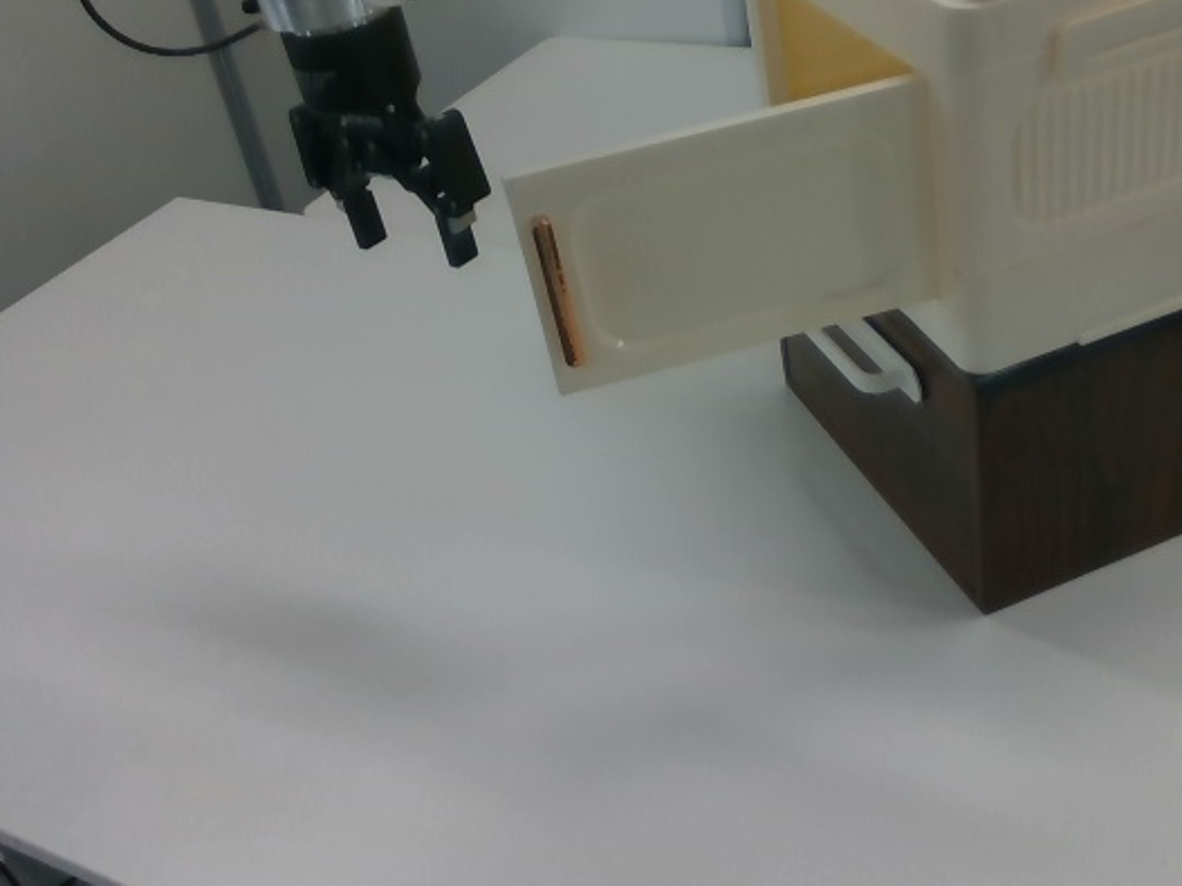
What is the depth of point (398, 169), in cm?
86.3
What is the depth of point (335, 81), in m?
0.828
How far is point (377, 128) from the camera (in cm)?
86.4
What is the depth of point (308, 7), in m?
0.799
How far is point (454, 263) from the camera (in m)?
0.891
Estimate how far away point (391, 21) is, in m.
0.839
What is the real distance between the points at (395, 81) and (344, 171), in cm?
8.8
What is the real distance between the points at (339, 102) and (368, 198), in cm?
11.7
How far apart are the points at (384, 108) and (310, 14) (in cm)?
7.5
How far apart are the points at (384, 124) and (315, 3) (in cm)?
9.0
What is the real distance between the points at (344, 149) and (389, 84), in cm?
6.7
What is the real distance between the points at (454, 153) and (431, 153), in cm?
1.4
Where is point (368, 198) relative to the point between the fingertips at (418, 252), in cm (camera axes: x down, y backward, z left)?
-3.8, -1.4, 3.7
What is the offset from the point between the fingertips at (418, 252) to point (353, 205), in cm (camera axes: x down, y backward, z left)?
-3.3, -0.4, 4.5
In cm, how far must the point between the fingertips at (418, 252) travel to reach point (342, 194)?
6.4
